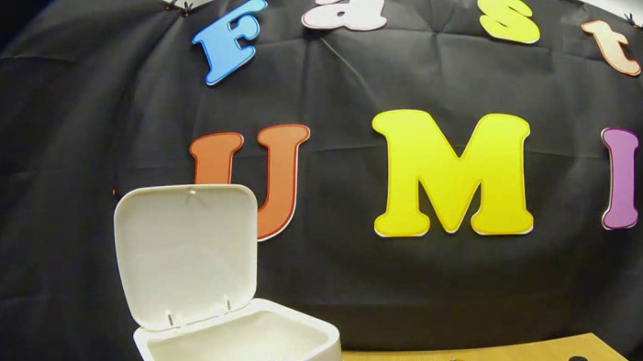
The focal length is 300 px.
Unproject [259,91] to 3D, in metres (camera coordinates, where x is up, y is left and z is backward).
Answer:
(0.260, 0.163, -0.705)

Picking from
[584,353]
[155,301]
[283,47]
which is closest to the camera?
[155,301]

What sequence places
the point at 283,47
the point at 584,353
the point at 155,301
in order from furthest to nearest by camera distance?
the point at 283,47 > the point at 584,353 > the point at 155,301

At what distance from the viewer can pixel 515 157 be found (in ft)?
1.73

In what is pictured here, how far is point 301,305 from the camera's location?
1.965 feet

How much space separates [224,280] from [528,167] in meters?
0.62

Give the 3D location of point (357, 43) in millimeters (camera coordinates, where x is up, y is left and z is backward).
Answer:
(399, -66, -668)

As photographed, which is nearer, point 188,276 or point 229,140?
point 188,276

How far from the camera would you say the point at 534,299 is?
47.4 centimetres

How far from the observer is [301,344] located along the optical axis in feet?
1.02

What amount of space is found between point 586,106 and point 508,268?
0.51 meters

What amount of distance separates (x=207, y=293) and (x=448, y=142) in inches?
21.08

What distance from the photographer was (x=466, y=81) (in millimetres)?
592

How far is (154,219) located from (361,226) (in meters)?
0.41

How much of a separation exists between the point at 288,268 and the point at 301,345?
1.002 ft

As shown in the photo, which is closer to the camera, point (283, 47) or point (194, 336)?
point (194, 336)

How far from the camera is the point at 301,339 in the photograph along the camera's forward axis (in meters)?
0.31

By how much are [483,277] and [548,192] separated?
260 millimetres

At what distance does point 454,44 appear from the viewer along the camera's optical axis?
0.62 meters

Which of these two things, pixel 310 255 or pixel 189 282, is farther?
pixel 310 255

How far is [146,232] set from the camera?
0.935 feet

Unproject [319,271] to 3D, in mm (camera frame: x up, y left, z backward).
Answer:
(-218, 8, -597)

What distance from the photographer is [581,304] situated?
0.44m
